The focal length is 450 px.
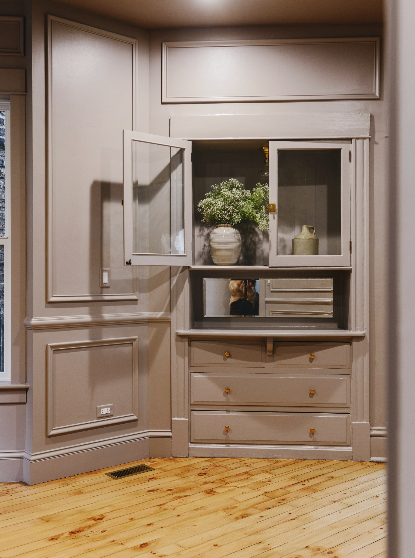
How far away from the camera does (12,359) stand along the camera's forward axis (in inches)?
109

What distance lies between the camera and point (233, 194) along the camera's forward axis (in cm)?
317

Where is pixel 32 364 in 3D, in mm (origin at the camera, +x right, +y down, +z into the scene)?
(-1047, 512, 2680)

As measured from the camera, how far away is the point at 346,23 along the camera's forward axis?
3.07m

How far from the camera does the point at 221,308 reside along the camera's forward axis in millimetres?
3336

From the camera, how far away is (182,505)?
2.38 meters

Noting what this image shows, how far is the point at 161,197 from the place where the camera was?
2.89 m

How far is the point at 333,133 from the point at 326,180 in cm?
32

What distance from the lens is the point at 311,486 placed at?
2.60 metres

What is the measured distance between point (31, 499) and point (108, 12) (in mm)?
2994

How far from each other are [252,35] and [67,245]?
193 centimetres

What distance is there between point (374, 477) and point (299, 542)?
3.11ft

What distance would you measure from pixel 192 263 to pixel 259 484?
1.50 m

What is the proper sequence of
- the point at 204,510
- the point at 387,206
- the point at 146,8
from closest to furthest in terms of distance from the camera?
the point at 387,206 → the point at 204,510 → the point at 146,8

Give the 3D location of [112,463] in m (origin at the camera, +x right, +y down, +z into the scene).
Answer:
(-0.62, 1.21, 2.94)

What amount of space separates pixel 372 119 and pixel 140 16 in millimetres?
1701

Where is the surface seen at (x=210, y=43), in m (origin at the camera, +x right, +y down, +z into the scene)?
(0.02, -1.62, 3.09)

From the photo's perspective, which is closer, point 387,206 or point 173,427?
point 387,206

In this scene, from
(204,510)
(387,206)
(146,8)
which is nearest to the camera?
(387,206)

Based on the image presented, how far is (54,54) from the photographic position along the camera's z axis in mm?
2750

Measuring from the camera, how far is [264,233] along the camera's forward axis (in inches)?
132
